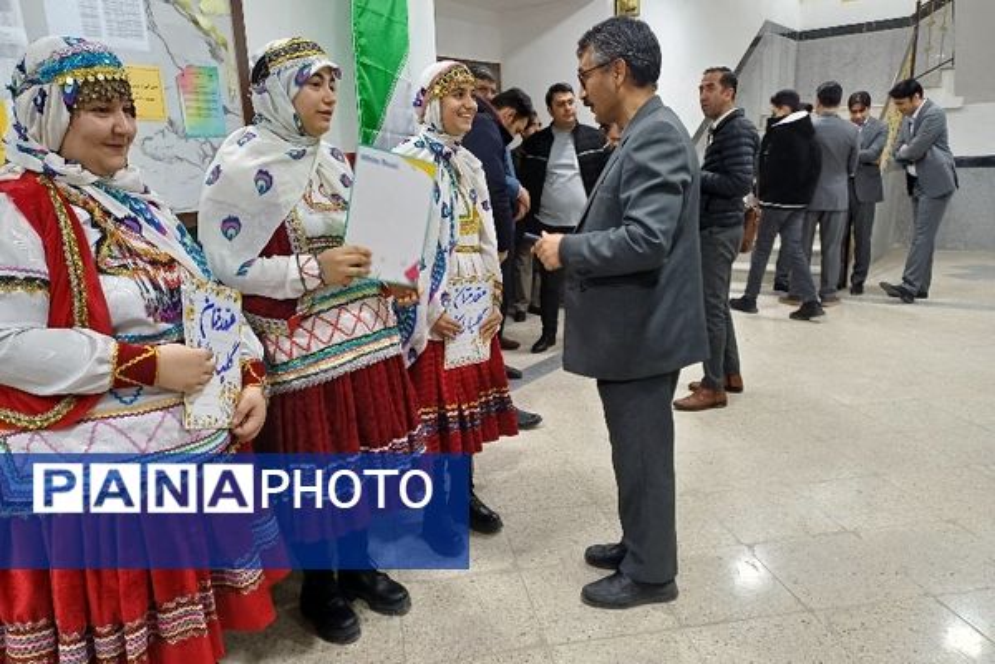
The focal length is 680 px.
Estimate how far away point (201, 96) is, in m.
2.258
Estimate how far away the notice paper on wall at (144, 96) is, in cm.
210.0
